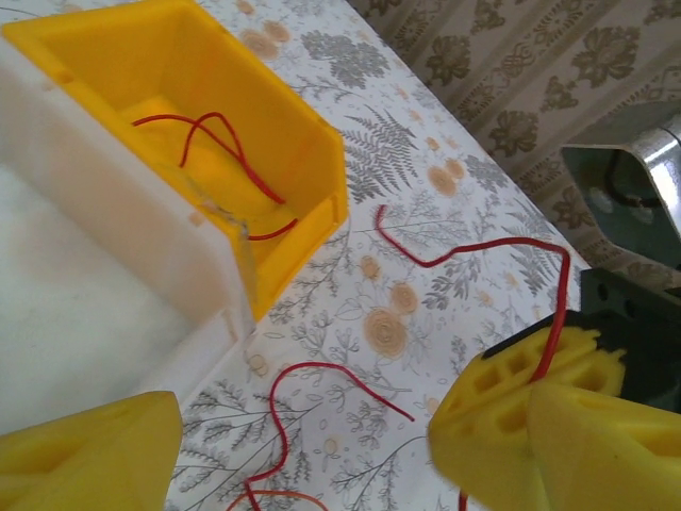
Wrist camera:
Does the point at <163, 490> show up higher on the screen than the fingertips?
no
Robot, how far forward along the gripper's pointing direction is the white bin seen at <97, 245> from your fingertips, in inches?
5.7 inches
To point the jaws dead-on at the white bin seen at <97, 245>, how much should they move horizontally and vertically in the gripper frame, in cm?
14.4 centimeters to the left, then 2.6 centimeters down
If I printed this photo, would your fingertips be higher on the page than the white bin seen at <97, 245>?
no
